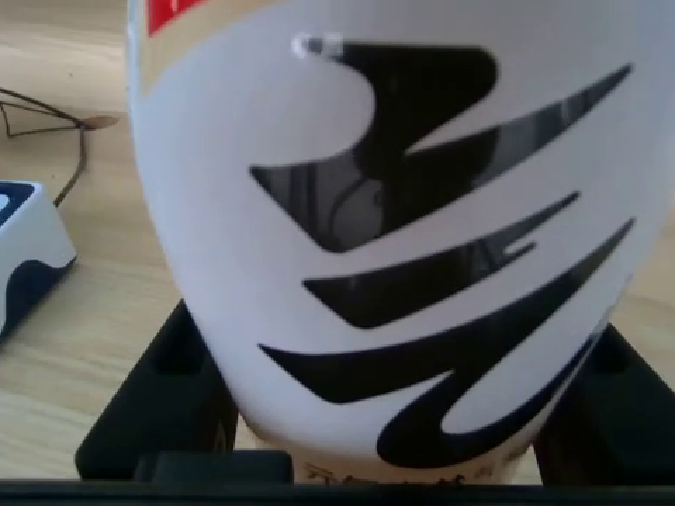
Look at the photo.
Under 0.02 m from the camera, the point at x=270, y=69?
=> no
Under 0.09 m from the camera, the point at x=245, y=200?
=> yes
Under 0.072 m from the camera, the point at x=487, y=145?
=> yes
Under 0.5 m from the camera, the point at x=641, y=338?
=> yes
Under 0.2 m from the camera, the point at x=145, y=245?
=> no
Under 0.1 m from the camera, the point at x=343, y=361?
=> yes
